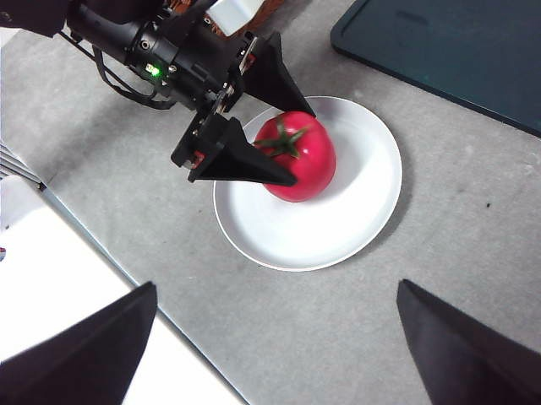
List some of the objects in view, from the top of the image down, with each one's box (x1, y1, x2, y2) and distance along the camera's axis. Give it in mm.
- dark green tray: [331, 0, 541, 137]; 370 mm
- white plate: [214, 96, 402, 272]; 355 mm

